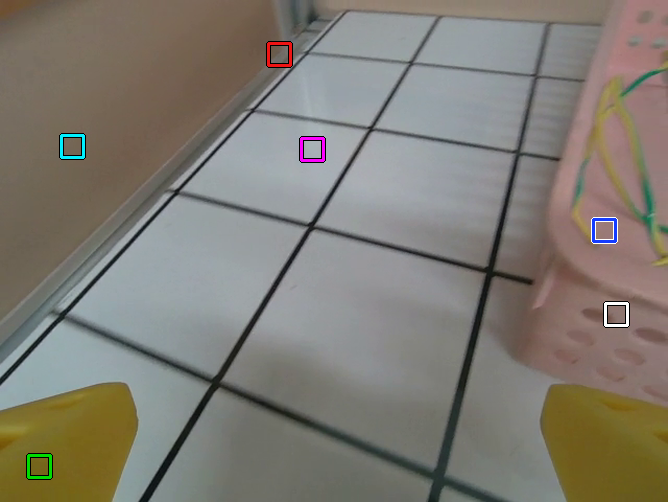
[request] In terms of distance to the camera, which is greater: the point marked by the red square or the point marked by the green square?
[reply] The point marked by the red square.
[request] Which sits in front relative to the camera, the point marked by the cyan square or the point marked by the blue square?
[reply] The point marked by the blue square.
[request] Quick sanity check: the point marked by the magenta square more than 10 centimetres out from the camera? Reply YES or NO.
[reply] YES.
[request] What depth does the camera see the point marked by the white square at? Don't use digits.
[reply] Twelve centimetres.
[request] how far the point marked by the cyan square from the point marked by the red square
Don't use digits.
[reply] Twenty-three centimetres.
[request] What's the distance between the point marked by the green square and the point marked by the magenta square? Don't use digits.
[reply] Twenty-five centimetres.
